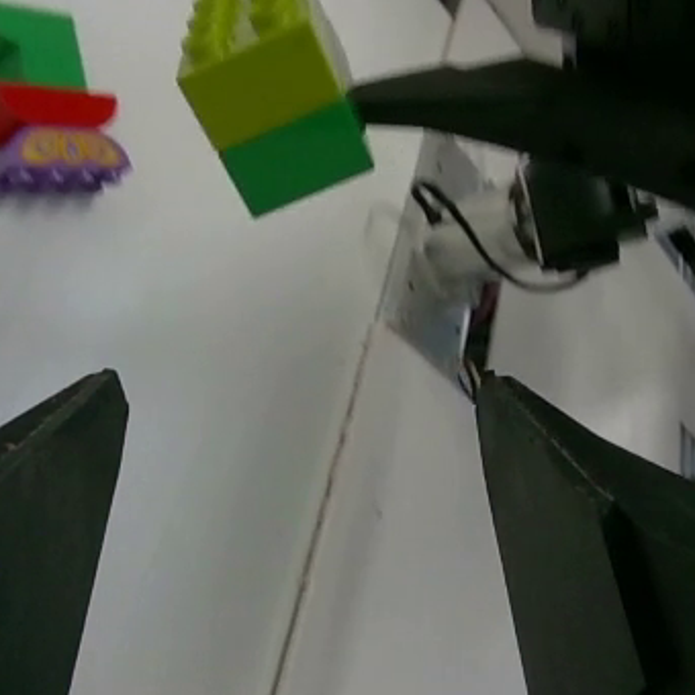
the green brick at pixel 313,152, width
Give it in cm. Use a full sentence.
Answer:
The width across the green brick at pixel 313,152 works out to 1.8 cm.
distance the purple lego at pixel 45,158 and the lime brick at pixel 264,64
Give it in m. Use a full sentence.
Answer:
A string stretched from the purple lego at pixel 45,158 to the lime brick at pixel 264,64 would measure 0.217 m.
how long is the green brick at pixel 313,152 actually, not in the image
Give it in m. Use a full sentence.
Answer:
Measured end to end, the green brick at pixel 313,152 is approximately 0.032 m.
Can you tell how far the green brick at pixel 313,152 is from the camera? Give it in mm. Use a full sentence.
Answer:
The camera is separated from the green brick at pixel 313,152 by 184 mm.
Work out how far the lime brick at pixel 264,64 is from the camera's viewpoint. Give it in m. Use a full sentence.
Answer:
The lime brick at pixel 264,64 is at a depth of 0.171 m.
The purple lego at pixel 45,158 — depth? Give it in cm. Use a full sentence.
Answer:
Relative to the camera, the purple lego at pixel 45,158 sits at a depth of 35.5 cm.
